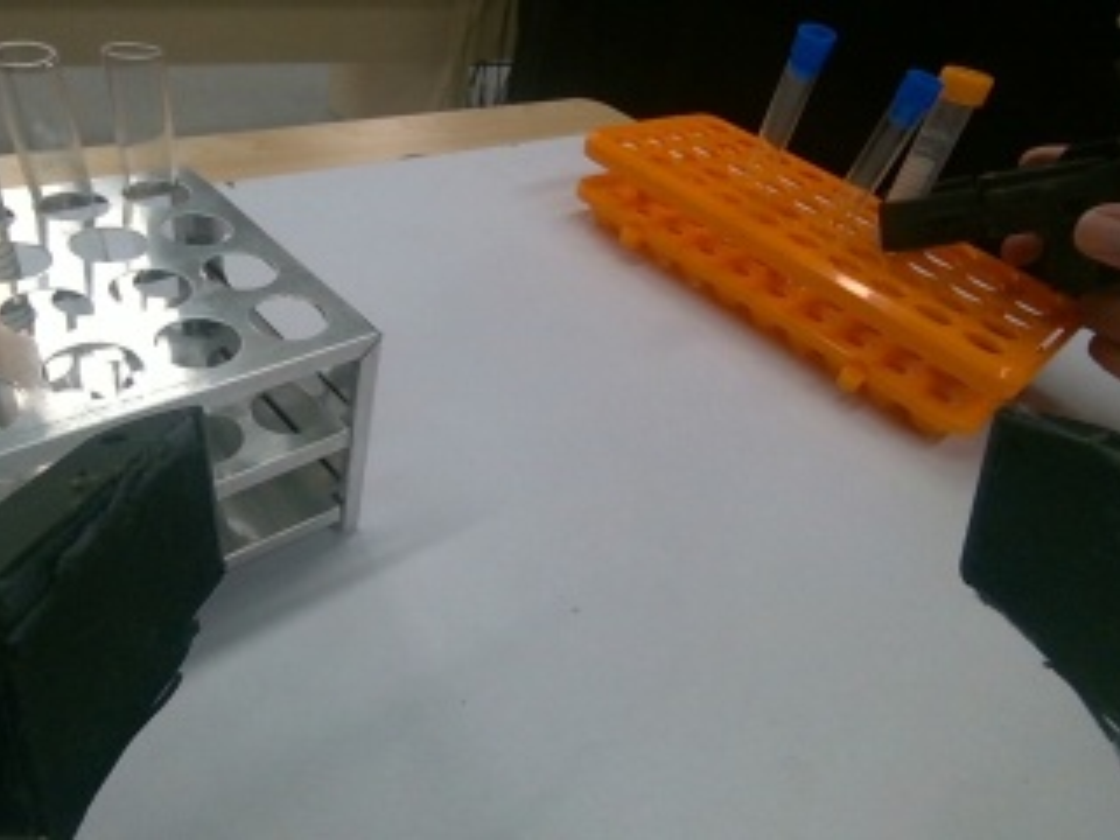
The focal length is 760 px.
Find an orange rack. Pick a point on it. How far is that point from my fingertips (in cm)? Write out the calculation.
Where the fingertips would meet: pixel (577, 433), depth ≈ 11.2 cm
Orange rack: pixel (929, 323), depth ≈ 31.9 cm
Ahead = object depth - fingertip depth = 31.9 - 11.2 = 20.7 cm
Right of the fingertips ≈ 16.7 cm
Down from the fingertips ≈ -4.3 cm
Straight-line distance = sqrt(ahead^2 + right^2 + down^2) = sqrt(20.7^2 + 16.7^2 + (-4.3)^2) = 26.9 cm
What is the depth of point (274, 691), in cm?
19.1
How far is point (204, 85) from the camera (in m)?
1.940
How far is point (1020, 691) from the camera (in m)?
0.243
